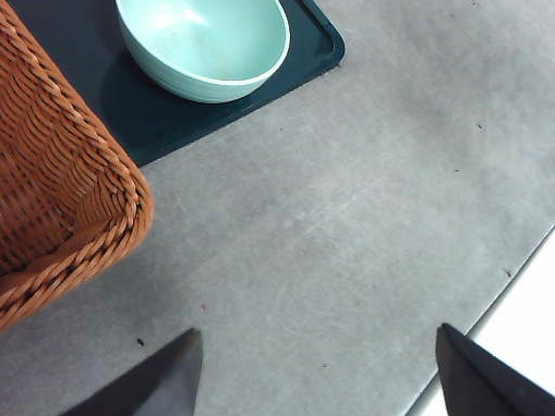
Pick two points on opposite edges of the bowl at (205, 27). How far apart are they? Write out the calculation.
Real span ≈ 11.8 cm
Edges: (122, 31), (289, 31)
Span in pixels = 289 − 122 = 167 px
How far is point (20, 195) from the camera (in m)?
0.29
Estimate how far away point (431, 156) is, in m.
0.47
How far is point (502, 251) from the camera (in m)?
0.46
